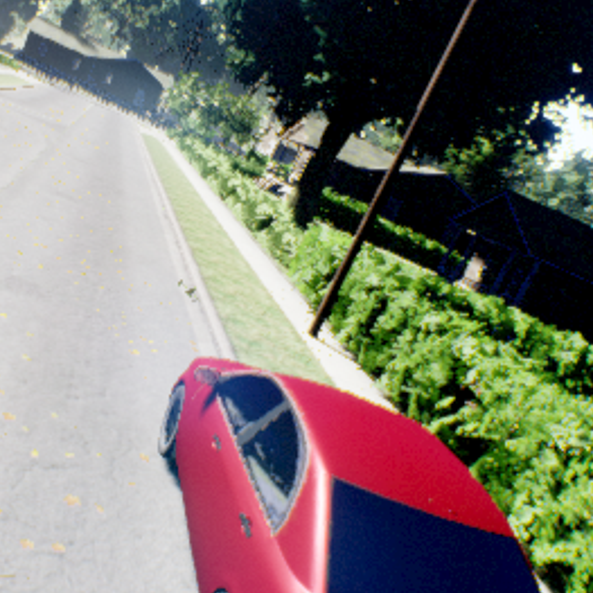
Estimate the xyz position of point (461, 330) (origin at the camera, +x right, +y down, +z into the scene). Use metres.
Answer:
(2.62, 0.49, 12.94)

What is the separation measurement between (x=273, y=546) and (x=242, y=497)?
1.91 feet

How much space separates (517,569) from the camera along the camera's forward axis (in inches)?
185

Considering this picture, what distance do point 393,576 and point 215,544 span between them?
125 cm

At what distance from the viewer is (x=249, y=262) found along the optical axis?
1973cm

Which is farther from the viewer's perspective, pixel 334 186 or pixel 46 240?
pixel 334 186

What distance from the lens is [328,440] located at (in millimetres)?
4806

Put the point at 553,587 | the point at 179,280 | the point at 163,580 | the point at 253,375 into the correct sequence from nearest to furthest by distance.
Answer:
1. the point at 163,580
2. the point at 253,375
3. the point at 553,587
4. the point at 179,280

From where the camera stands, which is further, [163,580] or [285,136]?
[285,136]

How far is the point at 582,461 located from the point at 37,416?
21.5ft

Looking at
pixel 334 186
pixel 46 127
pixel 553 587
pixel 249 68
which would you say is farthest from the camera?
pixel 334 186

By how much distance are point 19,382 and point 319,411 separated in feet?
11.0

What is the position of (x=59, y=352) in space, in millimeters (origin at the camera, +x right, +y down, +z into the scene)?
(-2764, 642, 8083)

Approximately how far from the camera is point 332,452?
4.69m

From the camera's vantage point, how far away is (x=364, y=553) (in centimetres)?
416

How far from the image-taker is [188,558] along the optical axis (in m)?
5.77

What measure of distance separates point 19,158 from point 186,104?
175 ft

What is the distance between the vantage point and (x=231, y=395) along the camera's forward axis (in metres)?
6.04

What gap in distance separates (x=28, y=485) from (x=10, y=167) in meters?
13.5

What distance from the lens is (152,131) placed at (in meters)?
65.1

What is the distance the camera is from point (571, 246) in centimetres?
3248

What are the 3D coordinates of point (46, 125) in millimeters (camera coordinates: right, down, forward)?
(-11199, -7662, 30171)

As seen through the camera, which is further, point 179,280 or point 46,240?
point 179,280
